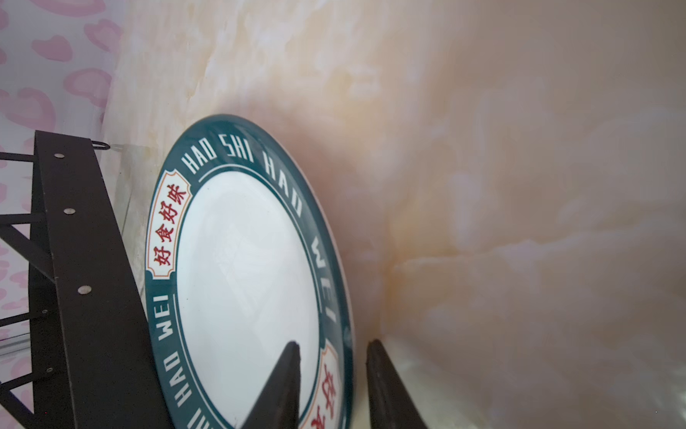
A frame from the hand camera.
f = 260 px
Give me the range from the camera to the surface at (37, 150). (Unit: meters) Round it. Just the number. 0.27
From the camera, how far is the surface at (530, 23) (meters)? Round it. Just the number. 0.08
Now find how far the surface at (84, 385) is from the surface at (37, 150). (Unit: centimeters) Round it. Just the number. 27
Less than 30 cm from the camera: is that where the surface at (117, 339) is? yes
